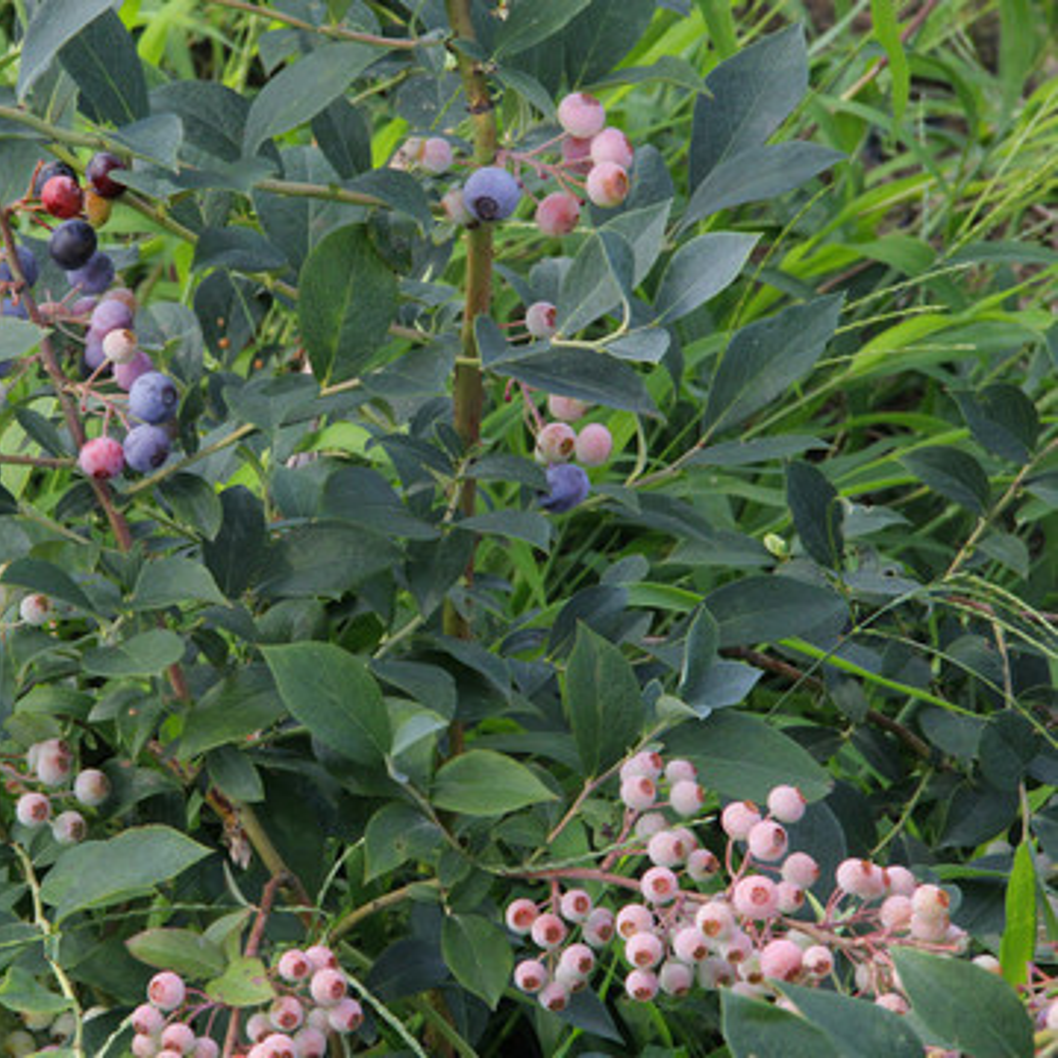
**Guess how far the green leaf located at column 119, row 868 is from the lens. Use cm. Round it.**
75 cm

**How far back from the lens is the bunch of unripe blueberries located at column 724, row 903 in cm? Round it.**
71 cm

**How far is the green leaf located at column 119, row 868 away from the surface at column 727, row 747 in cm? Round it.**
19 cm

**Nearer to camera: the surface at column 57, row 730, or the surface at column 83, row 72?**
the surface at column 83, row 72

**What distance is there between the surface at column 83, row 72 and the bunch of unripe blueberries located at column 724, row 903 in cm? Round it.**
29 cm

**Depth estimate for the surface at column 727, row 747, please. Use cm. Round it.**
76 cm

